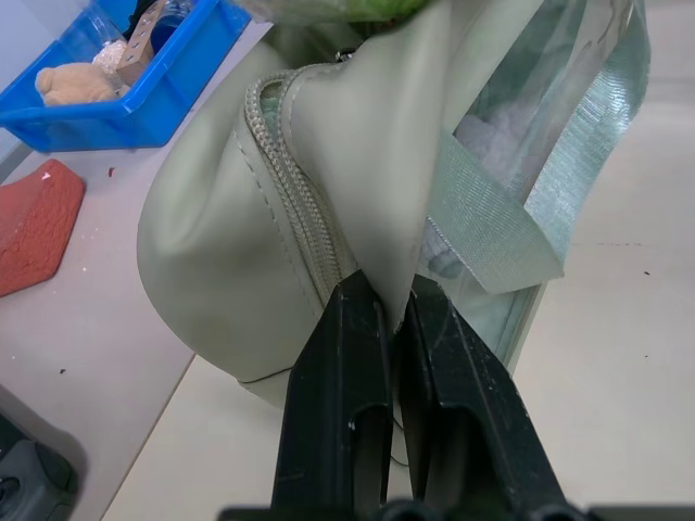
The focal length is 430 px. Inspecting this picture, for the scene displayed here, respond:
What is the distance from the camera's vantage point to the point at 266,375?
13.6 cm

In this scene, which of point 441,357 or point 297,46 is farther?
point 297,46

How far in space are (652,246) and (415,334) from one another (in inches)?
8.23

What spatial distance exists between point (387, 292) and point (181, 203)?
56 mm

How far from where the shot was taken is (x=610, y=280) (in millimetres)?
215

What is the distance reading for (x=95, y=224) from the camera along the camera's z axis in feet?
1.317

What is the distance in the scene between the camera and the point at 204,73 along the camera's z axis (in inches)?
18.02

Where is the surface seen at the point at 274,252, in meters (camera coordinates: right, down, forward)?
(-0.017, -0.002, 0.100)

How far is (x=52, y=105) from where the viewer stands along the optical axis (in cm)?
41.7

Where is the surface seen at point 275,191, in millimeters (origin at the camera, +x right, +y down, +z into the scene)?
(-16, -15, 94)

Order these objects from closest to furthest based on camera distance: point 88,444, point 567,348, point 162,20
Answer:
point 567,348 < point 88,444 < point 162,20

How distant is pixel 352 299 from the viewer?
77 millimetres

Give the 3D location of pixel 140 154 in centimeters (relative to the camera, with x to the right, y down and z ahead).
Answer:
(-21.5, -11.2, 44.2)

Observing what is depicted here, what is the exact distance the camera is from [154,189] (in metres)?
0.104

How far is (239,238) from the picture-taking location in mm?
98

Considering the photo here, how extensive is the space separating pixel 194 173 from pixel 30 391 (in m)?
0.304

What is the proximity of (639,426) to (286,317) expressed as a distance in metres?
0.162

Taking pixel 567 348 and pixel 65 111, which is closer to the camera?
pixel 567 348

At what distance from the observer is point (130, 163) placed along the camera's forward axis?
0.440 meters

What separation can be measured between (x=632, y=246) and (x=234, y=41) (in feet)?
1.521

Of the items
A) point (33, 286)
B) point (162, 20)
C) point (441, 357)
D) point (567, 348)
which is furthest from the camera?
point (162, 20)

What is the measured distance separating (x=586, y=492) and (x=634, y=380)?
5.3 centimetres

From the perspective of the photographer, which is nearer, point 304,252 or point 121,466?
point 304,252
